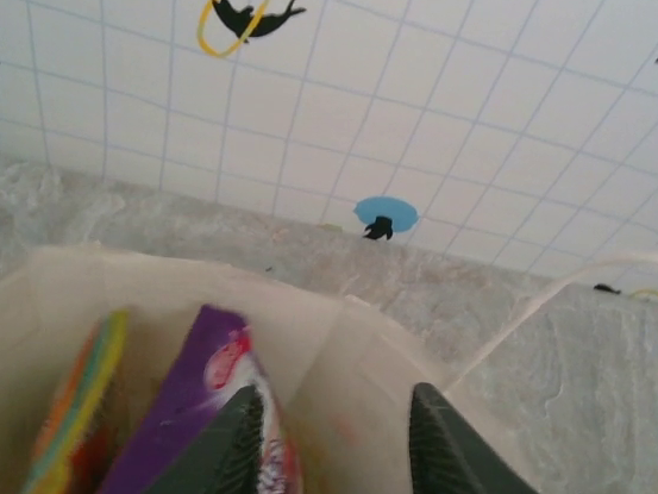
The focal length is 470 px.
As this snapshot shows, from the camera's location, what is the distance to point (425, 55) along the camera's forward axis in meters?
0.50

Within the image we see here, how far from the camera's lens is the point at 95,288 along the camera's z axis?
0.21 metres

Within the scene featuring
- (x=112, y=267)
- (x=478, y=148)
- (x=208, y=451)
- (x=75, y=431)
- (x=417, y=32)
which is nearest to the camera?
(x=208, y=451)

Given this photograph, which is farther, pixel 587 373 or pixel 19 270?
pixel 587 373

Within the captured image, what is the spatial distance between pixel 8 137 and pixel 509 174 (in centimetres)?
63.9

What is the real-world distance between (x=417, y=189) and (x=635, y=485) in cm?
41.1

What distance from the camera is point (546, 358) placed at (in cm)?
57.9

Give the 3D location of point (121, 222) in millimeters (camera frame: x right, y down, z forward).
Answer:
(-247, -30, 554)

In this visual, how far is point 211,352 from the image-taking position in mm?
224

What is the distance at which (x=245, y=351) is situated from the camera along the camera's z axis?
0.770 ft

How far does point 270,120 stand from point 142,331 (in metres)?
0.37

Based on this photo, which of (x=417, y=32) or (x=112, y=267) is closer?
(x=112, y=267)

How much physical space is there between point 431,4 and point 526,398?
0.44 m

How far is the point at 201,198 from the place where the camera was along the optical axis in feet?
2.11

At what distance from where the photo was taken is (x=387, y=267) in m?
0.62

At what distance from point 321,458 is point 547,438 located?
0.32m

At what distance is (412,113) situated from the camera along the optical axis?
54.8cm

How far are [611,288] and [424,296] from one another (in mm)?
362

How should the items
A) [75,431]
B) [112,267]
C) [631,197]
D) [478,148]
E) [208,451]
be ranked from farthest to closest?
[631,197], [478,148], [112,267], [75,431], [208,451]

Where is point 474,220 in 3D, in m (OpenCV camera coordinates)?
(0.204, -0.037, 0.656)

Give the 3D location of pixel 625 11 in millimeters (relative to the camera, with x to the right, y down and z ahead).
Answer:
(298, -237, 464)

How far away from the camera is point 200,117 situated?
0.56m

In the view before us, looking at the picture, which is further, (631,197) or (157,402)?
(631,197)
